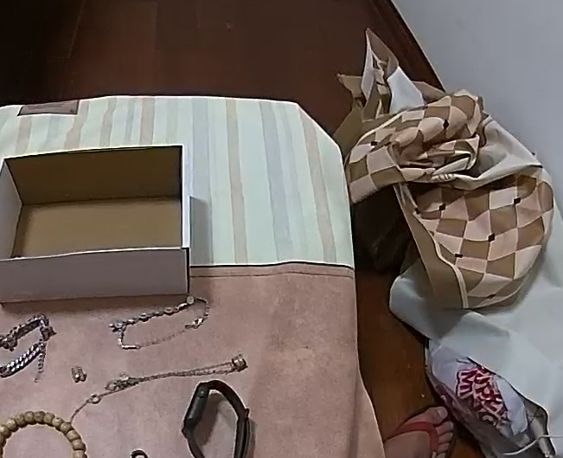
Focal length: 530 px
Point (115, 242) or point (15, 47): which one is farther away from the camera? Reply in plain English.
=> Point (15, 47) is the more distant one.
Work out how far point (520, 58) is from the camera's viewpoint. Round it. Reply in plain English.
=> That's 101 centimeters.
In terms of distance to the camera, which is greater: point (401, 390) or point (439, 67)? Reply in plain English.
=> Farther: point (439, 67)
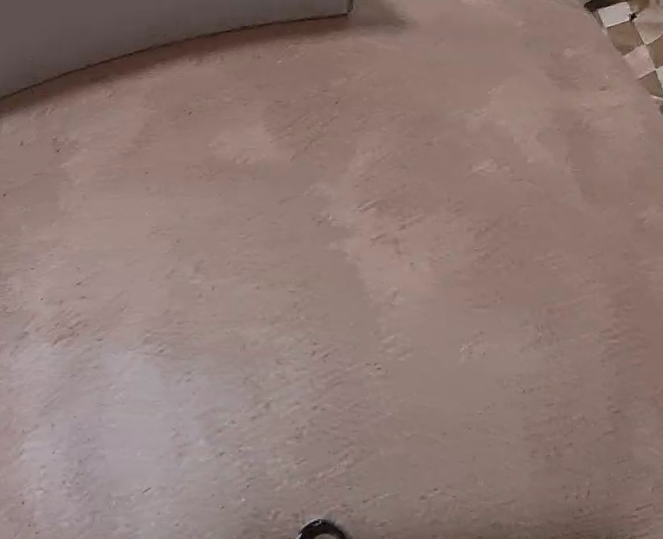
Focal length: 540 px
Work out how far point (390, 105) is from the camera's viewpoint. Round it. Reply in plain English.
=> That's 19 centimeters.
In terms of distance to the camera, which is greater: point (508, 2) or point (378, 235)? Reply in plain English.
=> Farther: point (508, 2)
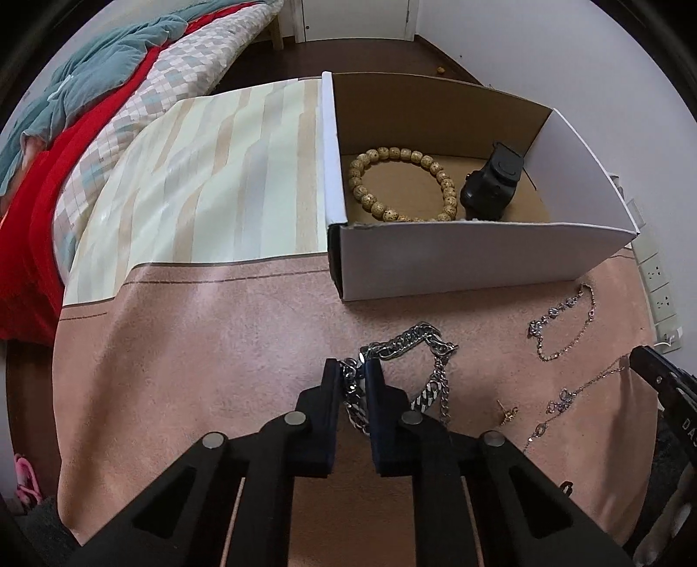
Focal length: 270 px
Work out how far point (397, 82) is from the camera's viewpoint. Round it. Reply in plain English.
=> That's 13 centimeters.
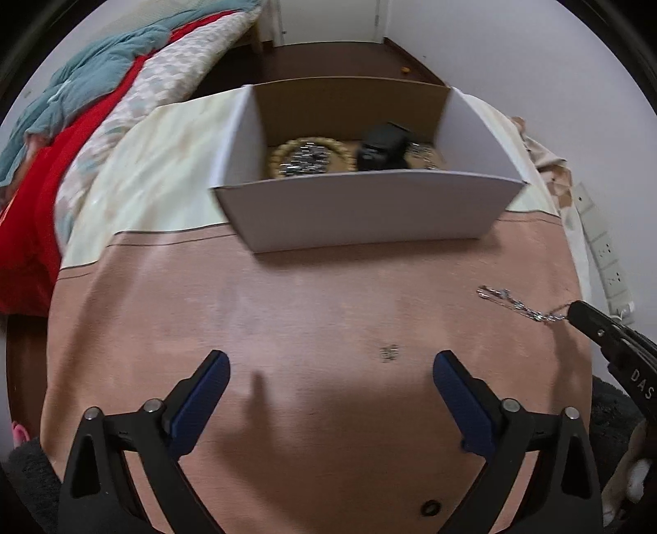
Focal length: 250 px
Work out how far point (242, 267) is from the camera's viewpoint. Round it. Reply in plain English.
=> That's 17 centimeters.
